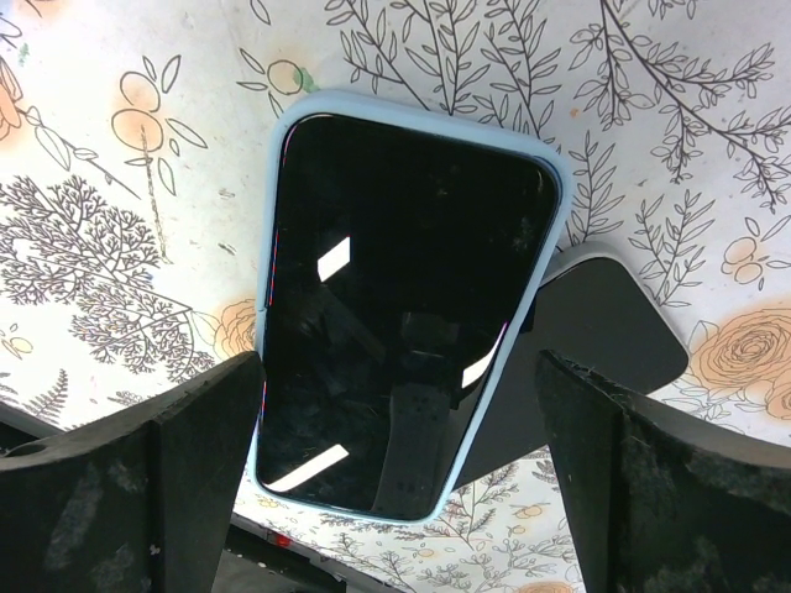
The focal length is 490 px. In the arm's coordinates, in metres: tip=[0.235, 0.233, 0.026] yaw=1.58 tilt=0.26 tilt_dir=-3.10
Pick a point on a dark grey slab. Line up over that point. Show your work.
Dark grey slab: pixel (600, 340)
Where the gripper would land: (394, 361)
Error right in the picture: about 0.068 m
Error up in the picture: about -0.002 m
Picture right, in the arm's axes = (cos(yaw), sin(yaw)) = (cos(1.58), sin(1.58)) = (-0.009, 1.000)
Picture up, in the arm's axes = (-sin(yaw), cos(yaw)) = (-1.000, -0.009)
Move = error right * picture right + error up * picture up = 0.068 * (-0.009, 1.000) + (-0.002) * (-1.000, -0.009) = (0.001, 0.068) m
New position = tip + move = (0.235, 0.233) + (0.001, 0.068) = (0.236, 0.301) m
Distance to move = sqrt(0.001^2 + 0.068^2) = 0.068 m
Already lined up (within 0.02 m)? 0.068 >= 0.02, so no
